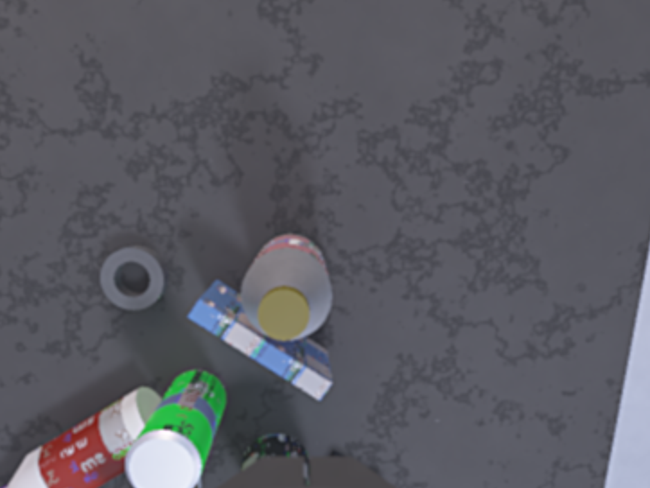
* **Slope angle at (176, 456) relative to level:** 1°
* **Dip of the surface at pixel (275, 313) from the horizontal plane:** 0°
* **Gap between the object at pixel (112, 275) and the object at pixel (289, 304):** 8.0 cm
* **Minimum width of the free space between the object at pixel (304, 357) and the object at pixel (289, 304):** 1.5 cm
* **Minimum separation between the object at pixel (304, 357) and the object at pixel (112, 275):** 3.7 cm
